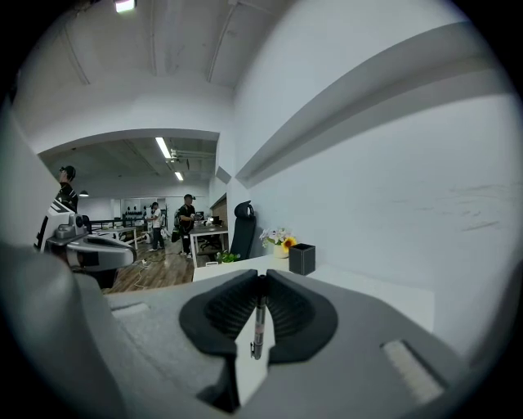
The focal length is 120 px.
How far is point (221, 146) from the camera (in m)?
1.427
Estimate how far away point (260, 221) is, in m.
1.215
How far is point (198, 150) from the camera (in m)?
3.700
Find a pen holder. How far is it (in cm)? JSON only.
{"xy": [301, 259], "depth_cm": 46.9}
